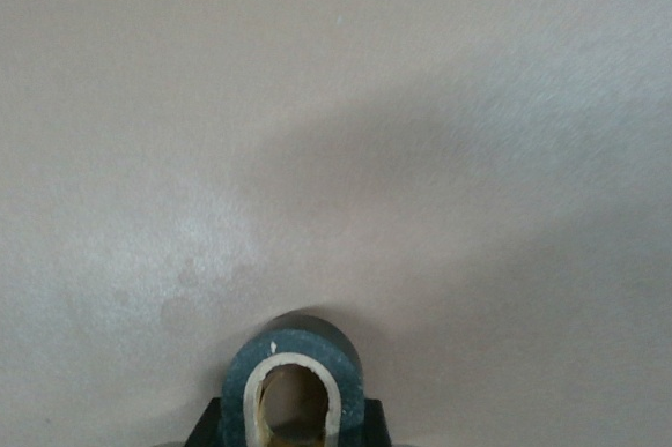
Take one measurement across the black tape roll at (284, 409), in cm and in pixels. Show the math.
Actual span ≈ 4.4 cm
Opposite edges: (222, 409), (363, 409)
Apparent span = 363 − 222 = 141 px
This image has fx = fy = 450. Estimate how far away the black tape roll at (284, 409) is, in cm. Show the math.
Depth = focal length × actual span ÷ apparent span = 450 × 4.4 ÷ 141 = 14.0 cm
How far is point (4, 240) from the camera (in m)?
0.16
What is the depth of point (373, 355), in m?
0.16
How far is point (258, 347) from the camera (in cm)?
13.6
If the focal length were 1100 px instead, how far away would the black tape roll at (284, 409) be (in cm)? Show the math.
Depth = focal length × actual span ÷ apparent span = 1100 × 4.4 ÷ 141 = 34.3 cm
